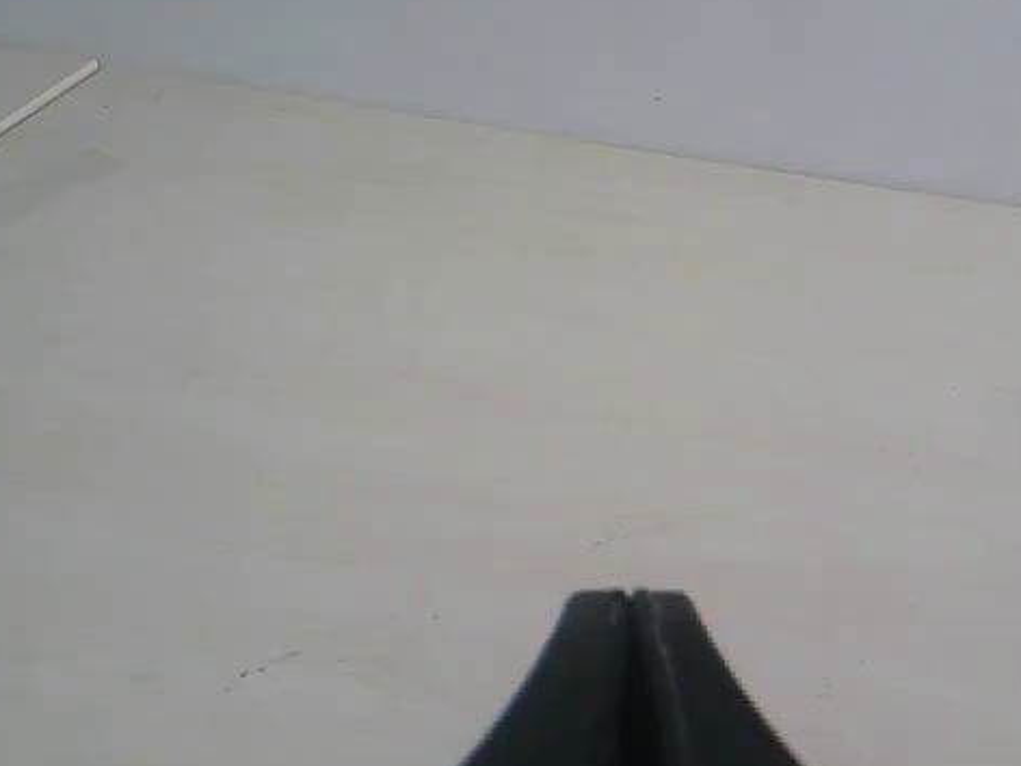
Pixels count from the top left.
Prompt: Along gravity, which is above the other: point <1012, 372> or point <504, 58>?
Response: point <504, 58>

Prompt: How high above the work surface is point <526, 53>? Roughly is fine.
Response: 0.05 m

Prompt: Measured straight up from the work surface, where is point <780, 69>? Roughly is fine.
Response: 0.06 m

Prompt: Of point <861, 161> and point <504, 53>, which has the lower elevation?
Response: point <861, 161>

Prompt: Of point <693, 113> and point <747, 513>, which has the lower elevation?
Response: point <747, 513>

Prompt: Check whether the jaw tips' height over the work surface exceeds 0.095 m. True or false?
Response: true

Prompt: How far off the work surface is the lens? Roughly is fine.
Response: 0.27 m

